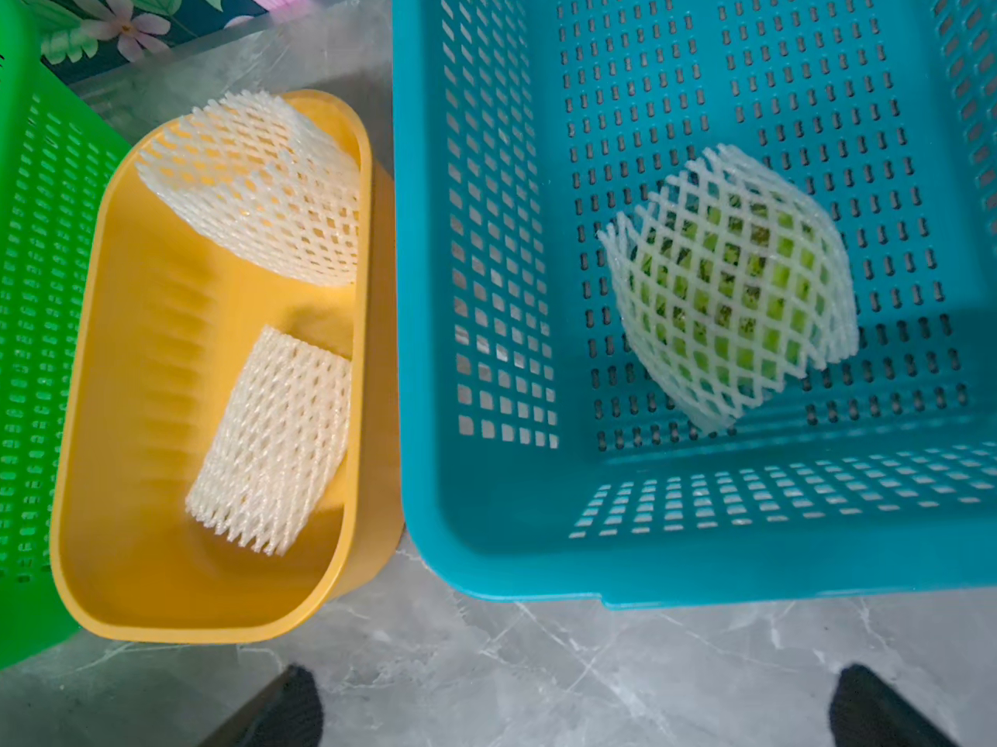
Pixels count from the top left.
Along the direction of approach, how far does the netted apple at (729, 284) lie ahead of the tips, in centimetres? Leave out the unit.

11.8

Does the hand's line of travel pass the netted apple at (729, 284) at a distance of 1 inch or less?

No.

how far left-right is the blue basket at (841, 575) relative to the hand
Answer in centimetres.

7.3 right

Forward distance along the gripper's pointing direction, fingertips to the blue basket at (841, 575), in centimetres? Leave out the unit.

4.2

